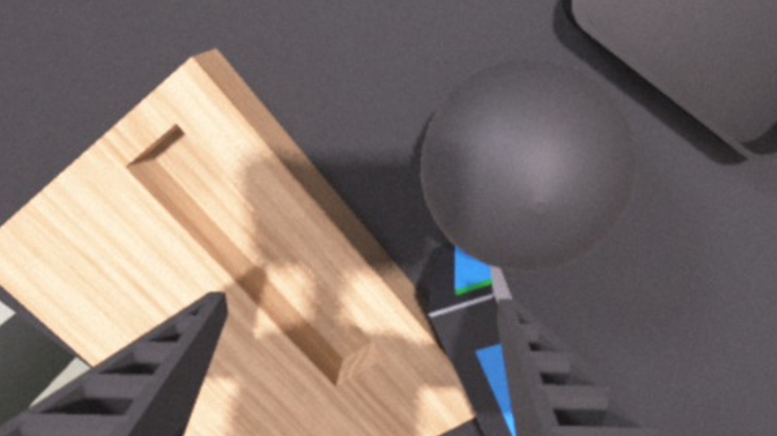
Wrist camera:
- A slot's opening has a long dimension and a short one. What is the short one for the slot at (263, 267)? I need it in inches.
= 1.1
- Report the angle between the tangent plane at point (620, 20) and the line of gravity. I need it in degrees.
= 90
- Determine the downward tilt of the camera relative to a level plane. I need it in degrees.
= 66
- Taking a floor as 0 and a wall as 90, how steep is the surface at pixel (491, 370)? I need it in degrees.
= 0
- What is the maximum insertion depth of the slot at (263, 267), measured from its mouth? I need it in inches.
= 0.7
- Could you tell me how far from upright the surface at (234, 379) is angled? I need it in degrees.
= 90
